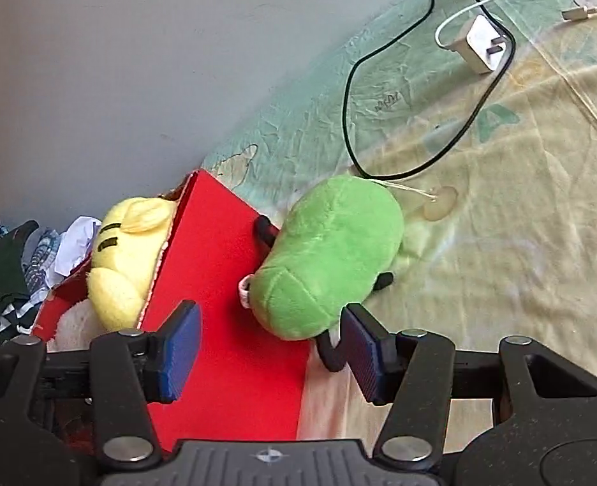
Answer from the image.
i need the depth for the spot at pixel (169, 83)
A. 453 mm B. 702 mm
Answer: B
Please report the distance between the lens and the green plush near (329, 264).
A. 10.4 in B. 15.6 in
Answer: A
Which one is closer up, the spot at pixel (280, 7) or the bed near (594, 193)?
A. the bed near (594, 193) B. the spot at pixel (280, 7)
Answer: A
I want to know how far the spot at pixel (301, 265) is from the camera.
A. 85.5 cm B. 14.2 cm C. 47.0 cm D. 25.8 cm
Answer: D
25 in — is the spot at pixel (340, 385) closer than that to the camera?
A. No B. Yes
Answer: B
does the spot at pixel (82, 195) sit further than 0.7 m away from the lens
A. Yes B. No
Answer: A
